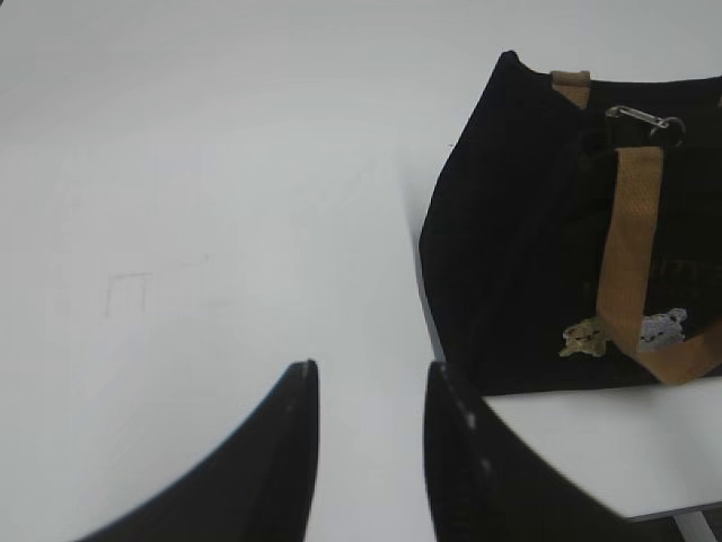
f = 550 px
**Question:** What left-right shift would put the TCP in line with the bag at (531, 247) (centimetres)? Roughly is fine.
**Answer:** right by 5 cm

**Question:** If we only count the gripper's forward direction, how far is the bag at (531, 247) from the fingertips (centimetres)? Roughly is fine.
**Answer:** 8 cm

